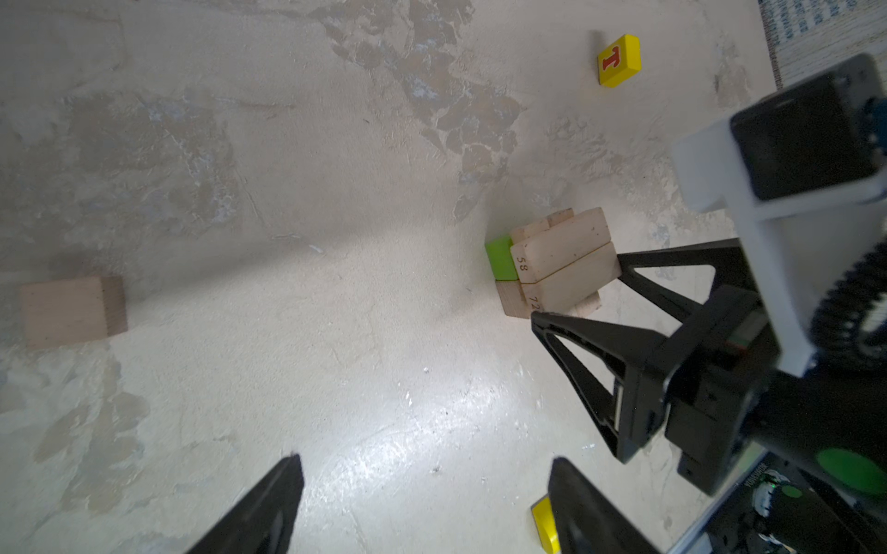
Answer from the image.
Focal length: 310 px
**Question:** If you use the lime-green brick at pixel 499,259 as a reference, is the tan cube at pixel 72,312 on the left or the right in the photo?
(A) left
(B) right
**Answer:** (A) left

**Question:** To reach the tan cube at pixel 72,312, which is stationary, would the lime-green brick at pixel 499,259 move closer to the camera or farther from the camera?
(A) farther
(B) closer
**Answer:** (B) closer

